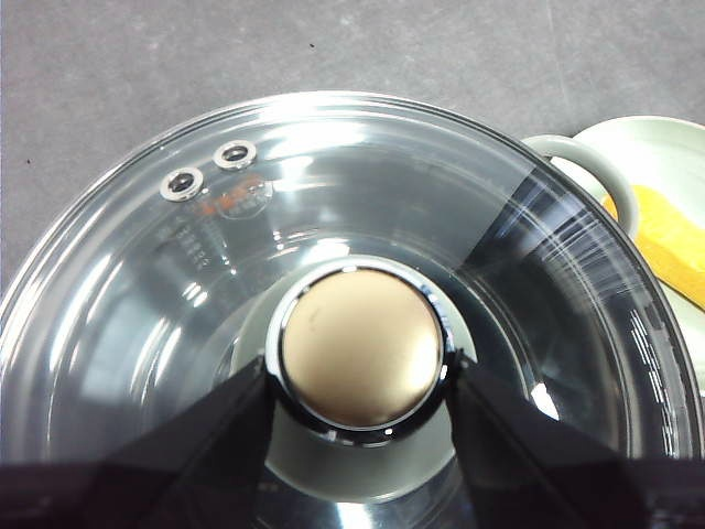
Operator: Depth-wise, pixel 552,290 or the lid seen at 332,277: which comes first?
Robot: The lid seen at 332,277
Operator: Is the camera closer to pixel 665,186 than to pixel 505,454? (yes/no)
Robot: No
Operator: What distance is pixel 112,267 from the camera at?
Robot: Approximately 0.202 meters
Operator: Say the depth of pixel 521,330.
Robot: Approximately 0.239 meters
